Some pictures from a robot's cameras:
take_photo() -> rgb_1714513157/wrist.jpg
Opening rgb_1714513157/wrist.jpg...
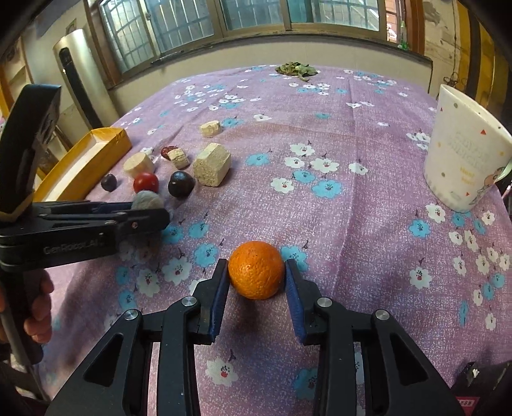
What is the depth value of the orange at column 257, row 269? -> ~101 millimeters
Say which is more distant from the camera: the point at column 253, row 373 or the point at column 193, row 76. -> the point at column 193, row 76
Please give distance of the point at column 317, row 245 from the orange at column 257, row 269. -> ~54 millimeters
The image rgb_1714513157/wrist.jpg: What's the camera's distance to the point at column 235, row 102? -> ~320 millimeters
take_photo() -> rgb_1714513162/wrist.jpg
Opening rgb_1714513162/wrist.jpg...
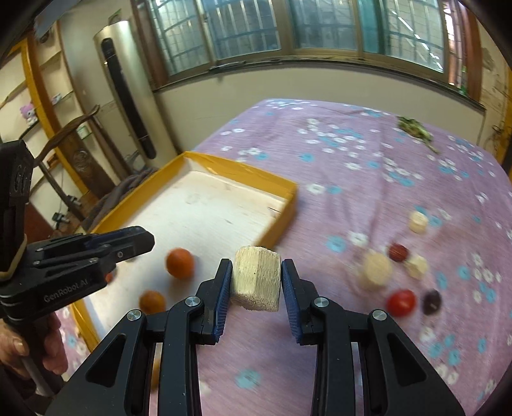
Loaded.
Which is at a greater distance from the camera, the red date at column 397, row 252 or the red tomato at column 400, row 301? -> the red date
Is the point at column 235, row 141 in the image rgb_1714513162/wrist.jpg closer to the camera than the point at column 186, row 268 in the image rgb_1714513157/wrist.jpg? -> no
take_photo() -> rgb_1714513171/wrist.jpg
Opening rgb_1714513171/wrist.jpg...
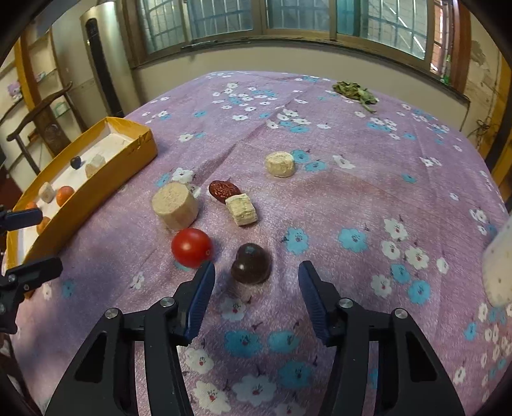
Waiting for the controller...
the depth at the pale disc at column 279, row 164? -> ~186 millimeters
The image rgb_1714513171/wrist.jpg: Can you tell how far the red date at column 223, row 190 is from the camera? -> ~169 millimeters
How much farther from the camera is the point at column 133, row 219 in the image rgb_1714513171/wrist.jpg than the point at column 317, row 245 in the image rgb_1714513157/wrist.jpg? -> 42 millimeters
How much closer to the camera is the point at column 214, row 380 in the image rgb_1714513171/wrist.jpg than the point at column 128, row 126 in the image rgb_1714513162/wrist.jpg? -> 1343 millimeters
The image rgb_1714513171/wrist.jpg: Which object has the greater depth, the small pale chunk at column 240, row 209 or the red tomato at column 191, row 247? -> the small pale chunk
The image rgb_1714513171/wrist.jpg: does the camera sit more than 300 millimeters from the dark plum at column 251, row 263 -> no
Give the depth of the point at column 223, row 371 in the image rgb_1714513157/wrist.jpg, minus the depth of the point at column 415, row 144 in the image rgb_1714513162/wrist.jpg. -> -232 millimeters
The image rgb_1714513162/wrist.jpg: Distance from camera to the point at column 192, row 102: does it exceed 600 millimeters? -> yes
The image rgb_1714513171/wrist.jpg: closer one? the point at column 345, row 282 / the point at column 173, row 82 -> the point at column 345, row 282
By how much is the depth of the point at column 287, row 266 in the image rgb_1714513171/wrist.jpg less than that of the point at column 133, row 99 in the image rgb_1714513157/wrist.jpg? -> 1286 millimeters
